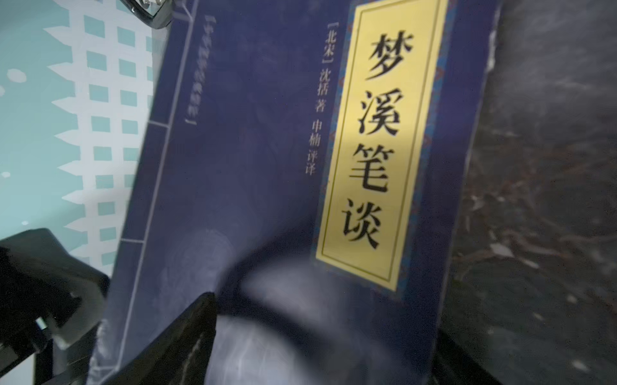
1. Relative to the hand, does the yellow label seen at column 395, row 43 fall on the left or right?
right
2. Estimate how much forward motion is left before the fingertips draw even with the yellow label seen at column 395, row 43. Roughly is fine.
2 cm
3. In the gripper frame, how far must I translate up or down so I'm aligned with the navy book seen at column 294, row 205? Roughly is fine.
up by 4 cm
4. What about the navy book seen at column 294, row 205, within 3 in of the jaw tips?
yes
